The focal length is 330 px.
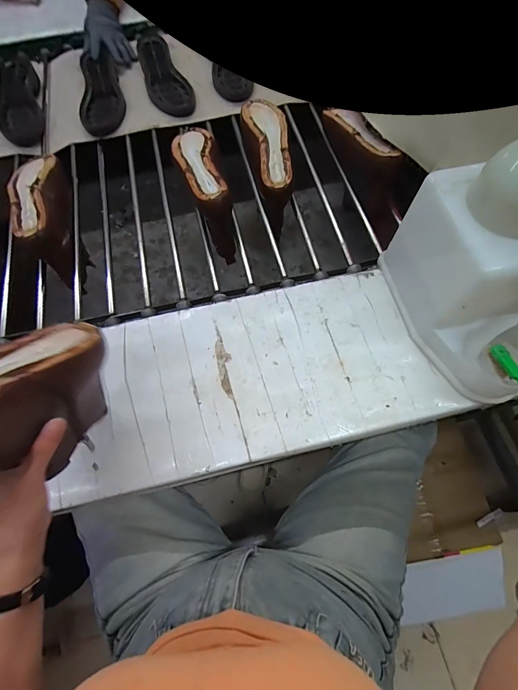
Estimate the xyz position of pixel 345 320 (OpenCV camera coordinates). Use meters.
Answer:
(0.127, -0.037, 0.480)

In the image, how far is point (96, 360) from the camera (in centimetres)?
33.9

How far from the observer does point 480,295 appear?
352mm

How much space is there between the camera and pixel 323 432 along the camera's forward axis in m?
0.42

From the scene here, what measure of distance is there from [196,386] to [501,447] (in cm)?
89.8

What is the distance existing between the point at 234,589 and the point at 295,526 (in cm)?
19.8

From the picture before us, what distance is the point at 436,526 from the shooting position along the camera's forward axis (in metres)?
0.86

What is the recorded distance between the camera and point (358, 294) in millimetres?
494

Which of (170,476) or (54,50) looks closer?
(170,476)

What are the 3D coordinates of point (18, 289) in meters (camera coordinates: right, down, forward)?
(-0.424, -0.098, 0.575)

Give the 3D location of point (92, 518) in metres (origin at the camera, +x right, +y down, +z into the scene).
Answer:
(-0.240, 0.250, 0.469)

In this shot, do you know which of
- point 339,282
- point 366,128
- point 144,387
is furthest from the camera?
point 366,128

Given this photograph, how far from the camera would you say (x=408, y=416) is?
1.392 ft

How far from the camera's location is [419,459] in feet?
2.06

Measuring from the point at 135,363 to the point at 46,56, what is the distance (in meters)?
0.98

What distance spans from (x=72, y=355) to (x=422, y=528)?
2.821 feet

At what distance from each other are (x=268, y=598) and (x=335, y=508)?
20.1 cm

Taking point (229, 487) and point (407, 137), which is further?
point (229, 487)

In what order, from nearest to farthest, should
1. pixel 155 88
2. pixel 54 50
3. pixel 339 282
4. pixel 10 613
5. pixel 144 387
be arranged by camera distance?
pixel 10 613, pixel 144 387, pixel 339 282, pixel 155 88, pixel 54 50

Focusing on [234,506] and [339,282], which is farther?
[234,506]

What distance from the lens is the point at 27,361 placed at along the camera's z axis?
285 mm

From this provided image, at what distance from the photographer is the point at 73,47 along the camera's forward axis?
2.822 ft

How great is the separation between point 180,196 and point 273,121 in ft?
1.02
